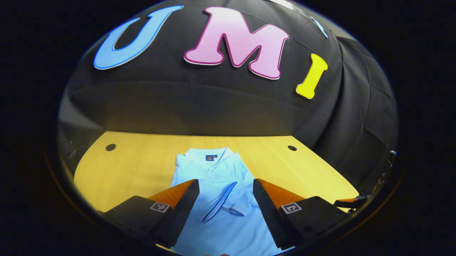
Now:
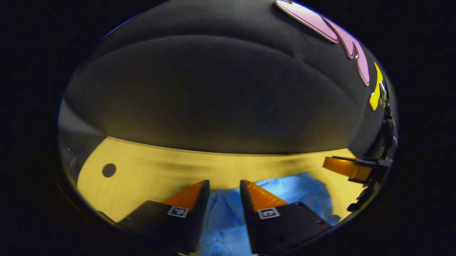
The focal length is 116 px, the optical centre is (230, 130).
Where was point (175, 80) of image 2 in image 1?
[153, 99]
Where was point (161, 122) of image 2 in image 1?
[147, 115]
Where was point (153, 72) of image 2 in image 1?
[146, 96]
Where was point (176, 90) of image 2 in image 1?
[154, 102]
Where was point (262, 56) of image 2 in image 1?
[179, 89]
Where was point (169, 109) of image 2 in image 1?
[151, 109]
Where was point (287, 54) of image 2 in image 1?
[188, 85]
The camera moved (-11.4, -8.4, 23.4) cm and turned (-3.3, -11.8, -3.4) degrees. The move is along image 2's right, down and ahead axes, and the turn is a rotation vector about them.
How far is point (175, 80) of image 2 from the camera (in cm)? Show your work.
Match in image 1: (153, 99)
Lens distortion: too large to triangulate
Depth ~ 10.7 cm
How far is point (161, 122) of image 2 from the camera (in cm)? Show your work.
Match in image 1: (147, 115)
Lens distortion: too large to triangulate
Depth ~ 16.2 cm
